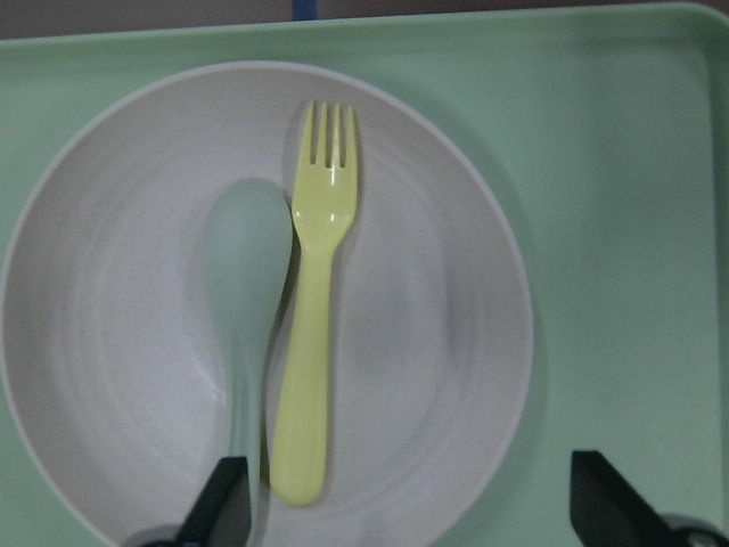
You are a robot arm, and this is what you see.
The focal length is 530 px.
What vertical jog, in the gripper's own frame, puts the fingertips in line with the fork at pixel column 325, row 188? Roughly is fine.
The up/down move of the end effector in its own frame that lines it up with the fork is 0.09 meters up.
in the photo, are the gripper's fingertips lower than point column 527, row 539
No.
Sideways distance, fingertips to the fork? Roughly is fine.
Centering the tool tip on the fork calls for a sideways translation of 0.03 meters to the left.
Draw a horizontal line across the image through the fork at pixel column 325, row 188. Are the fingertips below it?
Yes.
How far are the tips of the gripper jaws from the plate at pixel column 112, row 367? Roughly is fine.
Straight-line range from the fingertips to the plate: 0.13 meters.
